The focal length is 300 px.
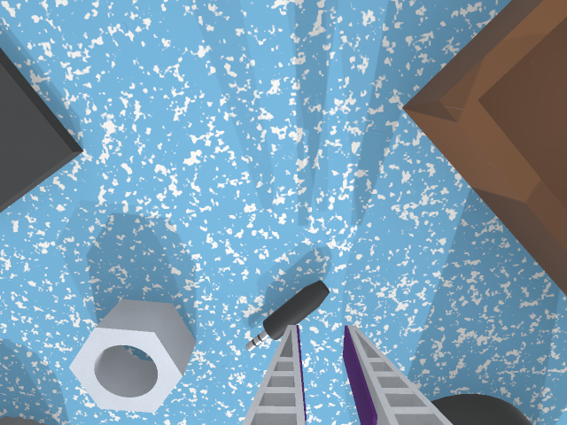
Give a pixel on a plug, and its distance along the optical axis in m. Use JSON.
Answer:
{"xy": [291, 312], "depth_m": 0.126}

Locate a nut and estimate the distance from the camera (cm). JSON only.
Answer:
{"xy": [130, 373], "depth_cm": 13.4}

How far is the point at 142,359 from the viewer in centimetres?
14.2

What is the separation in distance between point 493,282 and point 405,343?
0.048 meters

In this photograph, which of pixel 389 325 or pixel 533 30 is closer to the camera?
pixel 533 30

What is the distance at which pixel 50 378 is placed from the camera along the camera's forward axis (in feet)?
0.475

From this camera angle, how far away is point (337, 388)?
5.81 inches

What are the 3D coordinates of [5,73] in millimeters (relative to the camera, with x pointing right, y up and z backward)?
(-96, 48, -105)

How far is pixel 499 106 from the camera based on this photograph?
11.2 centimetres

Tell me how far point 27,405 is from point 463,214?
8.73 inches

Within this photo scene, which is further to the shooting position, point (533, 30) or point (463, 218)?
point (463, 218)

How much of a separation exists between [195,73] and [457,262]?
0.431 ft

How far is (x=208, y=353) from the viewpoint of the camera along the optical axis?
0.466 ft

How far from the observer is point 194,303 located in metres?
0.135

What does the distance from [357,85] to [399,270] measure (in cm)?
7.8

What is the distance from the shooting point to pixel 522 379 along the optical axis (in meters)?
0.147

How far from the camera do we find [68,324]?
0.137 m

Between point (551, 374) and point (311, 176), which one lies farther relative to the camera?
point (551, 374)

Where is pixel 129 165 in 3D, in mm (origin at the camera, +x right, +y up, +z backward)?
(-60, 19, -119)
